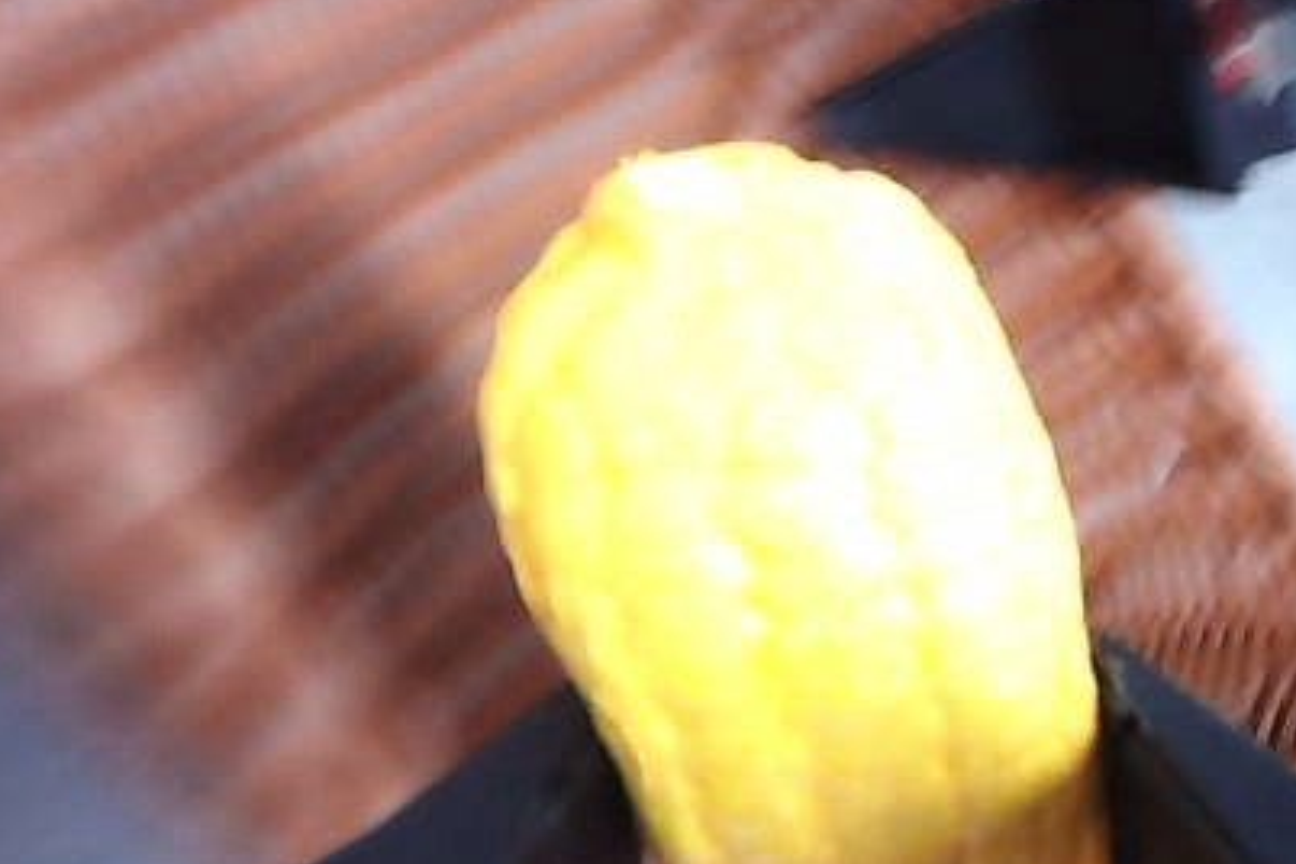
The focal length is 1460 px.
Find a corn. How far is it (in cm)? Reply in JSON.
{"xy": [797, 649], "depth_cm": 11.5}
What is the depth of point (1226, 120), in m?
0.269
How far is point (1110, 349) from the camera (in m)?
0.318
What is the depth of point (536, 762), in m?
0.122
